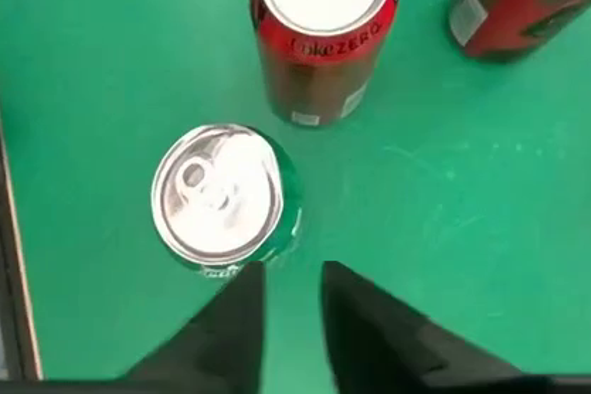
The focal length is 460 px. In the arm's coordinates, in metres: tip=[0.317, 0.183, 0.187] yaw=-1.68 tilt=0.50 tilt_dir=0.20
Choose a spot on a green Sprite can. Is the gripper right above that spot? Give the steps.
Green Sprite can: pixel (220, 196)
Where the gripper would land: (324, 269)
Offset right in the image ≈ -0.036 m
Offset up in the image ≈ 0.030 m
Image right, in the arm's axes = (cos(yaw), sin(yaw)) = (cos(-1.68), sin(-1.68)) = (-0.109, -0.994)
Image up, in the arm's axes = (-sin(yaw), cos(yaw)) = (0.994, -0.109)
Move = offset right · image right + offset up · image up = -0.036 · (-0.109, -0.994) + 0.030 · (0.994, -0.109) = (0.034, 0.033) m
Target = tip + move = (0.317, 0.183) + (0.034, 0.033) = (0.351, 0.216) m
Length of the move = √(0.034² + 0.033²) = 0.047 m
Lined up (within 0.02 m)? 0.047 ≥ 0.02, so no
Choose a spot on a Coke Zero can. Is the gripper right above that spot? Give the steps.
Coke Zero can: pixel (321, 26)
Where the gripper would land: (324, 269)
Offset right in the image ≈ 0.003 m
Offset up in the image ≈ 0.098 m
Image right, in the arm's axes = (cos(yaw), sin(yaw)) = (cos(-1.68), sin(-1.68)) = (-0.109, -0.994)
Image up, in the arm's axes = (-sin(yaw), cos(yaw)) = (0.994, -0.109)
Move = offset right · image right + offset up · image up = 0.003 · (-0.109, -0.994) + 0.098 · (0.994, -0.109) = (0.097, -0.014) m
Target = tip + move = (0.317, 0.183) + (0.097, -0.014) = (0.414, 0.169) m
Length of the move = √(0.097² + (-0.014)²) = 0.098 m
Lined up (within 0.02 m)? 0.098 ≥ 0.02, so no
